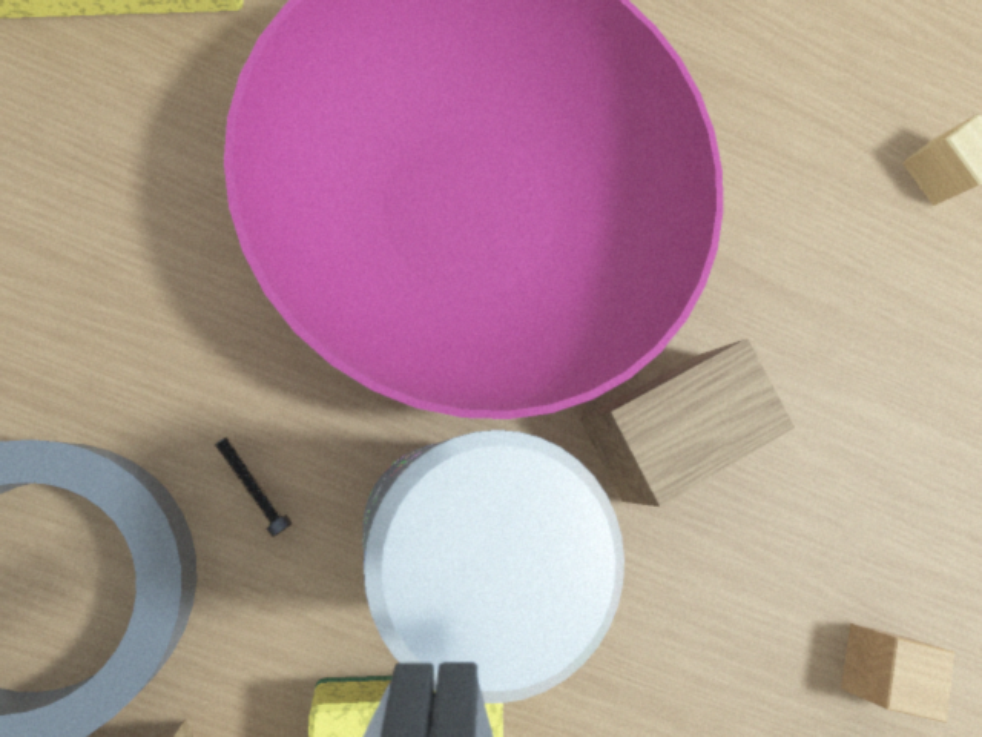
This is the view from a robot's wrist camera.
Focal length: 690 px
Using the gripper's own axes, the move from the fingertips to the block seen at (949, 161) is 23.4 cm to the right, 13.0 cm up and 21.3 cm forward.
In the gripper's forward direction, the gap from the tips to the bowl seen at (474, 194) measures 18.5 cm.
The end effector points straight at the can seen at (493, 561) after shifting 1.2 cm to the right and 1.4 cm up.
